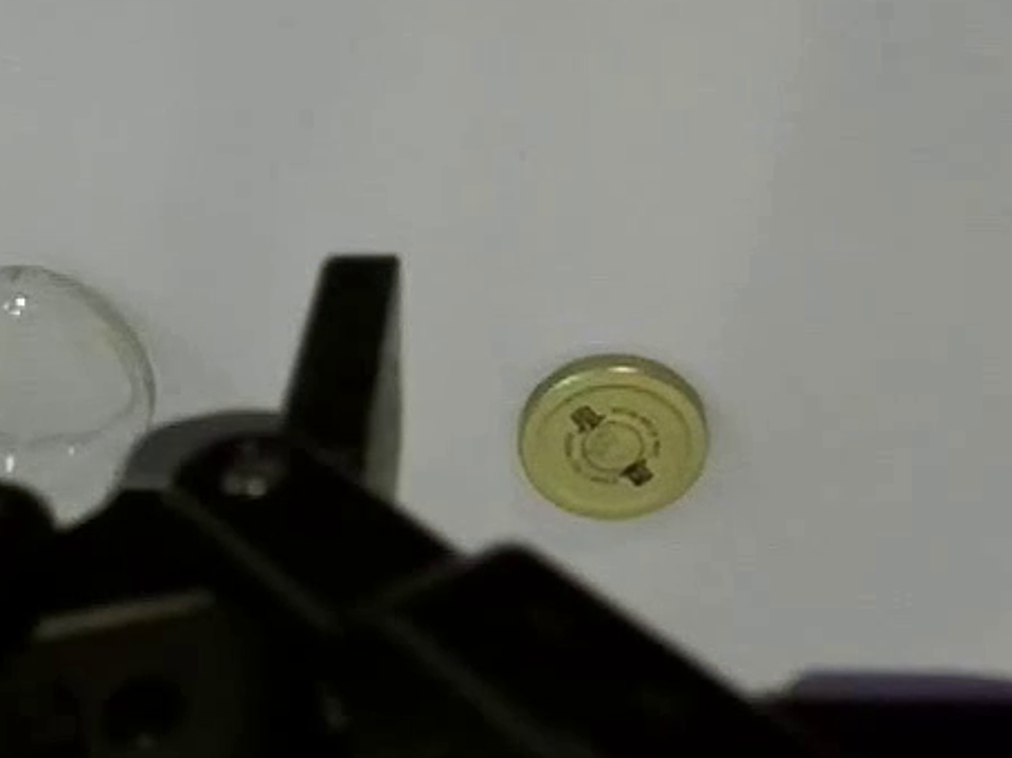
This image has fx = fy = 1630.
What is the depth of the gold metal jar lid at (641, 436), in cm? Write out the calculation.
Actual span ≈ 6.7 cm
Edge pixels: (520, 436), (707, 436)
Span in the image = 707 - 520 = 187 px
Distance = focal length · actual span / span in the image = 1630 · 6.7 / 187 = 58.4 cm
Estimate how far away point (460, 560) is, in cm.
9.8
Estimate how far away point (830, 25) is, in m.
0.514
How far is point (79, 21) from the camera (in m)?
0.512
